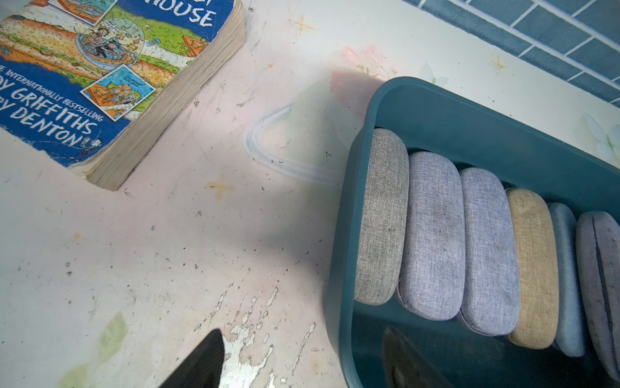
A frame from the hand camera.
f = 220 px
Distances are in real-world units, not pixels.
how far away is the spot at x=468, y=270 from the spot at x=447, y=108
It comes to 0.144m.
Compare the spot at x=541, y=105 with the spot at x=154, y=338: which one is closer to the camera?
Closer: the spot at x=154, y=338
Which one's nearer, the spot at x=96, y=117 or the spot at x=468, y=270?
The spot at x=96, y=117, I think.
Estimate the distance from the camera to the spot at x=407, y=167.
About 0.222m from the camera.
